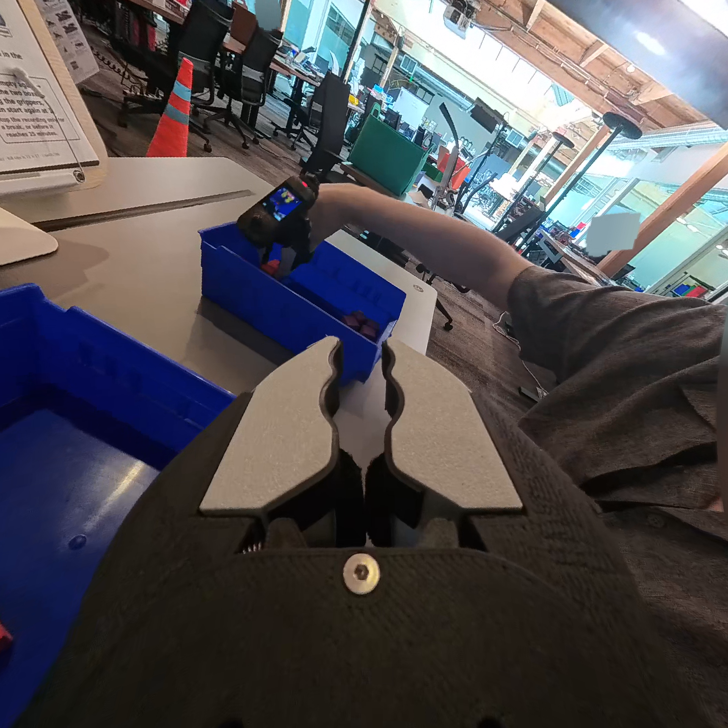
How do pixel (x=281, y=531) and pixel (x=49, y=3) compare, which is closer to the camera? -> Pixel (x=281, y=531) sits closer.
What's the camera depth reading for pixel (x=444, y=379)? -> I'd say 3.9 inches.
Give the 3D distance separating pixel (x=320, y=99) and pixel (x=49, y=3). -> They're about 108.3 inches apart.
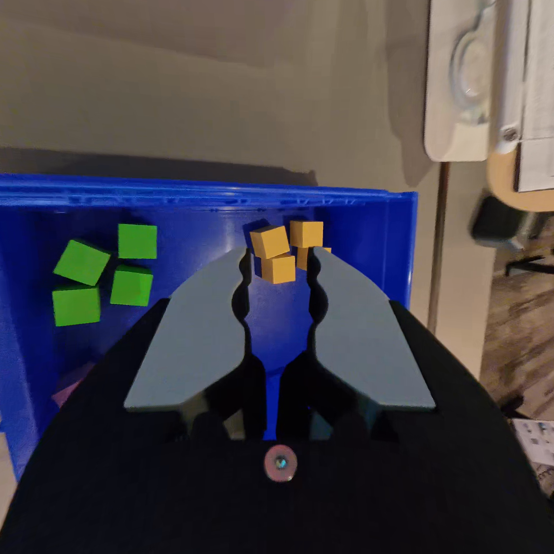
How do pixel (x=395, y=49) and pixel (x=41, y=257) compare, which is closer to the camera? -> Pixel (x=41, y=257) sits closer.
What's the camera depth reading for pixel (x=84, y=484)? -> I'd say 2.0 inches.
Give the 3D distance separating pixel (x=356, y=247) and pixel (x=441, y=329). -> They're about 11.4 inches apart.
